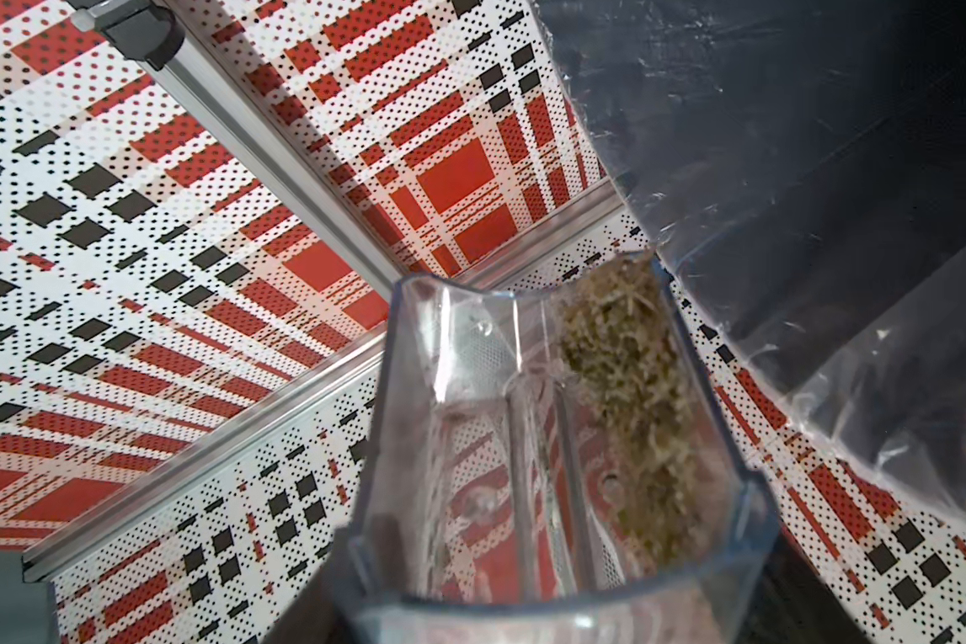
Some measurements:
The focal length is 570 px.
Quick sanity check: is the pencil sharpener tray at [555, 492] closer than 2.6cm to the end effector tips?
yep
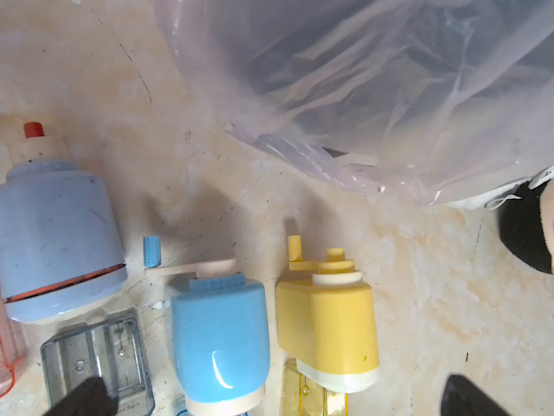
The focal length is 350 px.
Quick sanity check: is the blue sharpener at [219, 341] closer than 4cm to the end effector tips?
nope
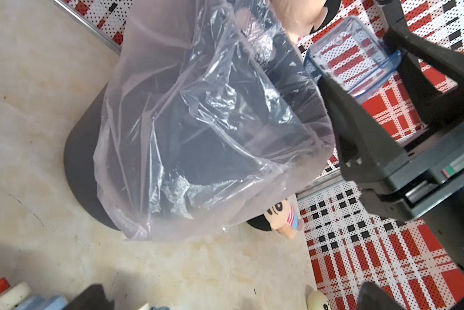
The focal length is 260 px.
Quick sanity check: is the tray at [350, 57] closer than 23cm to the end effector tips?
yep
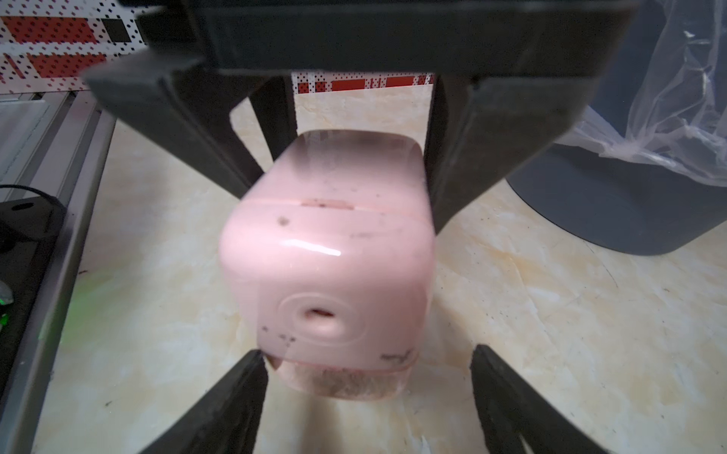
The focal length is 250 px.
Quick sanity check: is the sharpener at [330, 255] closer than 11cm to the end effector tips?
yep
